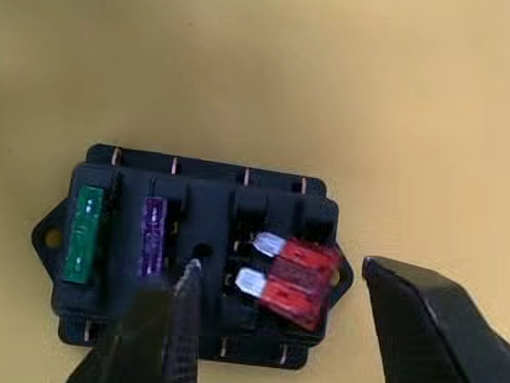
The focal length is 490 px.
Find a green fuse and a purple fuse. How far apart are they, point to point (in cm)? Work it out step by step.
Green fuse: pixel (83, 240), depth ≈ 11.2 cm
Purple fuse: pixel (154, 213), depth ≈ 11.4 cm
Difference across the image ≈ 1.7 cm
Depth difference = 11.4 − 11.2 = 0.2 cm
Distance = √(difference across the image² + depth difference²) = √(1.7² + 0.2²) = 1.7 cm
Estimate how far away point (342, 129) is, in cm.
14.2
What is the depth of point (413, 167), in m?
0.14
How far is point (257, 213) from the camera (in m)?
0.12
